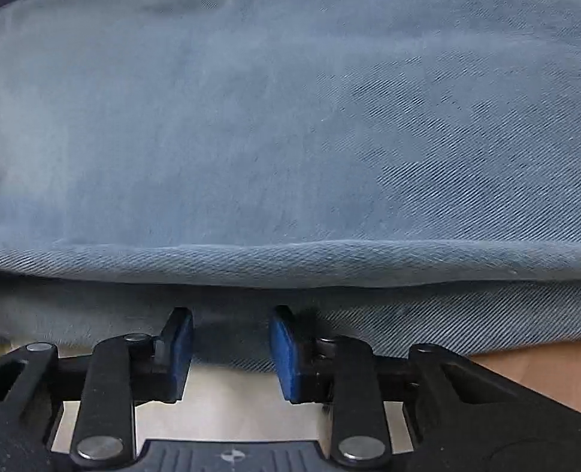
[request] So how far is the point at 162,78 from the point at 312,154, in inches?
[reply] approx. 4.8 inches
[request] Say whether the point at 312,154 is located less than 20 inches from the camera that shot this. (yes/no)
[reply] yes
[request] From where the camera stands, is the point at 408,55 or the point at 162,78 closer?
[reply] the point at 408,55
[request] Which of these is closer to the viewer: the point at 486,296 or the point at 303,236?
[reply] the point at 486,296
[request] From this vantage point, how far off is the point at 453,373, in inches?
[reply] approx. 3.4 inches
